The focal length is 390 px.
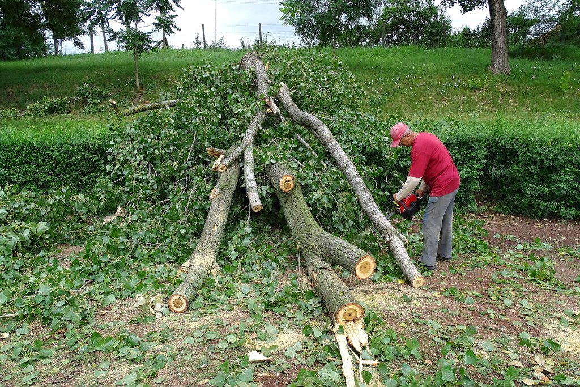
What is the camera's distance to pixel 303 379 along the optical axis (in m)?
2.45

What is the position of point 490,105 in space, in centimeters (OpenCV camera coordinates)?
(618, -273, 1215)

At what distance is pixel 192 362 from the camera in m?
2.72

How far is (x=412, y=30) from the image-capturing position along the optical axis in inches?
829

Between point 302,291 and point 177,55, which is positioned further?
point 177,55

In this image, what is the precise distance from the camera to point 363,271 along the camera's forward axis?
3518 millimetres

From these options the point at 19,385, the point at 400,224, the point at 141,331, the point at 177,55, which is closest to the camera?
the point at 19,385

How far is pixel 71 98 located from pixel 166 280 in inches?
478

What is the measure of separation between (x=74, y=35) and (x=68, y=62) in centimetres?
241

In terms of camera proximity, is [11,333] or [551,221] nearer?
[11,333]

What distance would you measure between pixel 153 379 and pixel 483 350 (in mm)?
2293

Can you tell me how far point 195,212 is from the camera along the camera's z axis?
479 cm

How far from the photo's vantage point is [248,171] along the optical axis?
4652 millimetres

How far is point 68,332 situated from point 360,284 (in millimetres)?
2500

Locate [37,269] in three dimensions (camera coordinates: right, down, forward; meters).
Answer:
(-2.55, 0.77, 3.99)

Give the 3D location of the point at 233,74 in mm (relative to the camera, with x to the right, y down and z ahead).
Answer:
(-941, -1966, 6508)

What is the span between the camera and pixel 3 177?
633 centimetres

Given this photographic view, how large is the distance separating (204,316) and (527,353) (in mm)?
2460

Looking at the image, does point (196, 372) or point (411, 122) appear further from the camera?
point (411, 122)

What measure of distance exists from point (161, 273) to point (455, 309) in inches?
109

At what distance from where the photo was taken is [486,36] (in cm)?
2102

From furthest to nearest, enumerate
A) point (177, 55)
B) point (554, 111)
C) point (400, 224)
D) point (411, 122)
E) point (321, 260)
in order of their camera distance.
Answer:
point (177, 55)
point (554, 111)
point (411, 122)
point (400, 224)
point (321, 260)

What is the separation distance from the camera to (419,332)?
301cm
